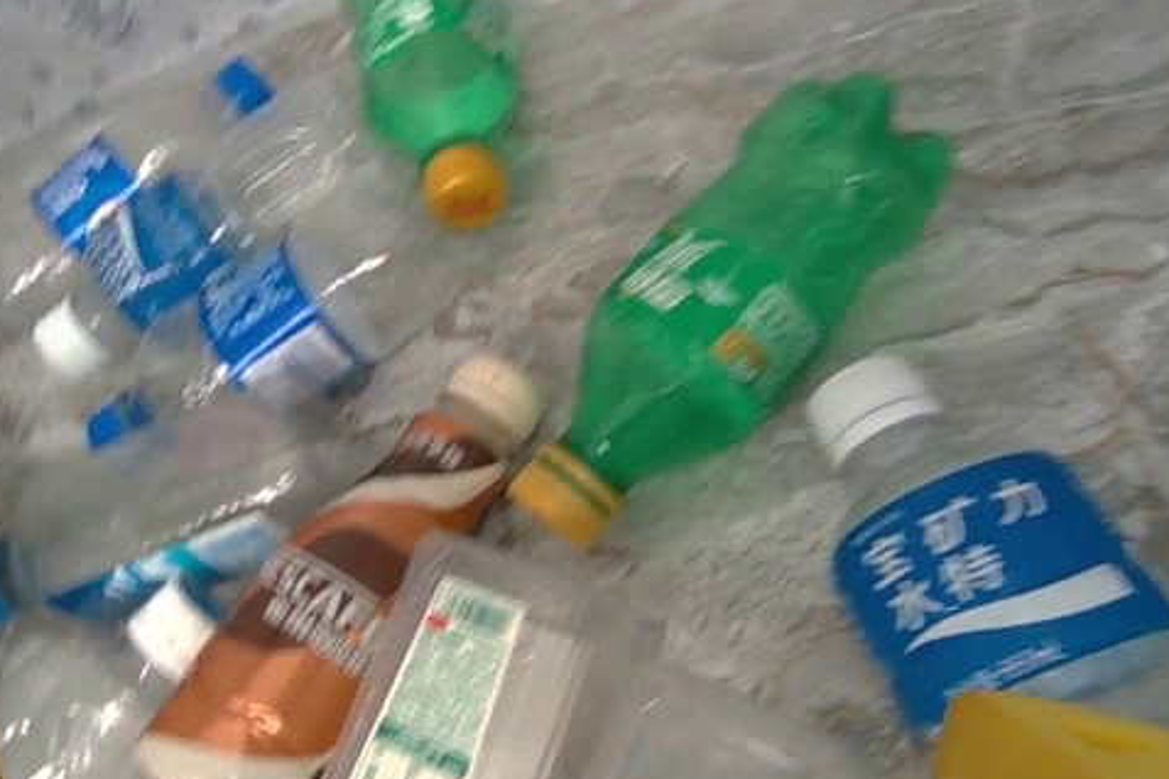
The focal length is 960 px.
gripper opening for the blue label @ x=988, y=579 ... 6 cm.
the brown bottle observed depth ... 26 cm.
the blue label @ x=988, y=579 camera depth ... 20 cm.
